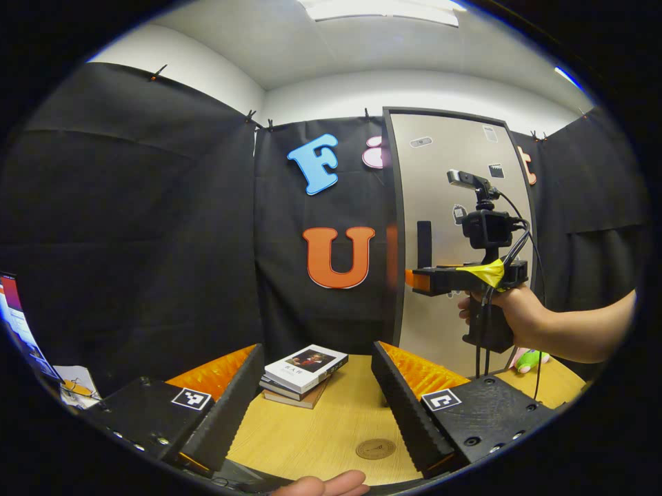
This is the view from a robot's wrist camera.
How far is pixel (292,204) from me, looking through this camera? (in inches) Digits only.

39.6

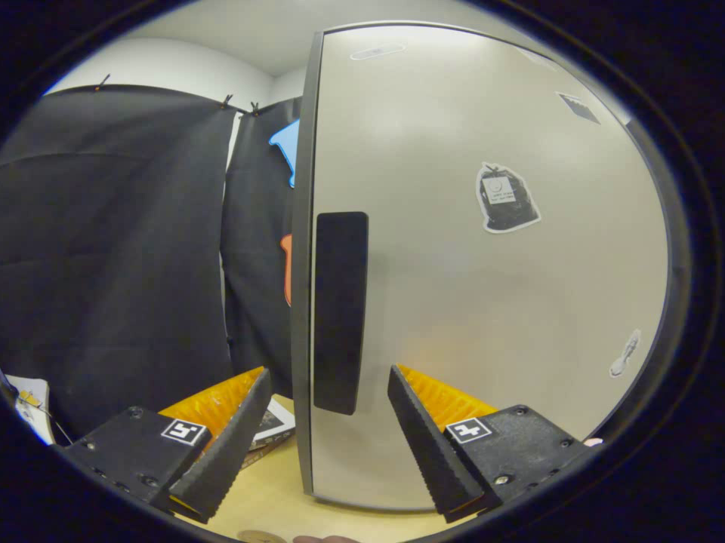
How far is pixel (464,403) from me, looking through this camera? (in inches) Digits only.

3.5

